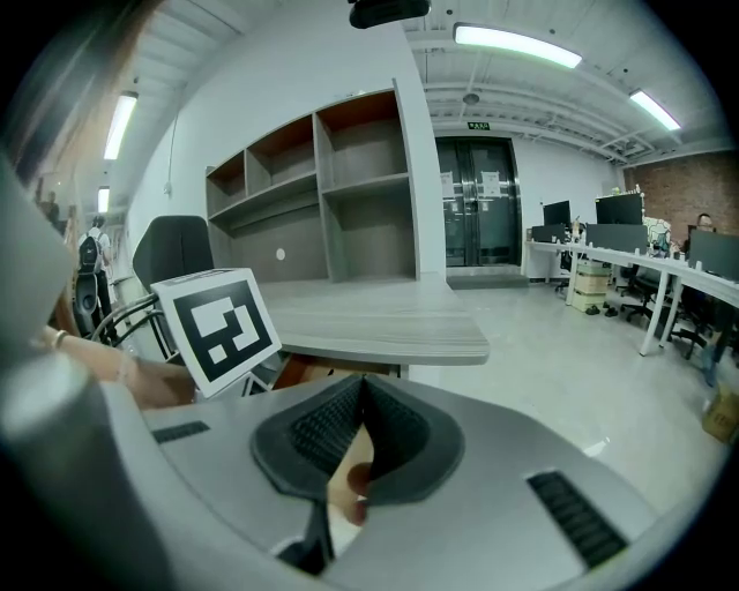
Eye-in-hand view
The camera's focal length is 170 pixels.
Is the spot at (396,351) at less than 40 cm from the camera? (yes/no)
yes
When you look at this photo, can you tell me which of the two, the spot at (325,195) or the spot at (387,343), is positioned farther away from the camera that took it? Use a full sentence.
In terms of distance to the camera, between the spot at (325,195) and the spot at (387,343) the larger belongs to the spot at (325,195).
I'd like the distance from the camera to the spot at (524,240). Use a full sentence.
Relative to the camera, the spot at (524,240) sits at a depth of 239.9 cm.
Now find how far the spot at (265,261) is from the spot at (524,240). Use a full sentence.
In the real scene, the spot at (524,240) and the spot at (265,261) are separated by 373.3 cm, point to point.
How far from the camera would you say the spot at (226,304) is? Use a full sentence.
From the lens, the spot at (226,304) is about 9.2 cm away.
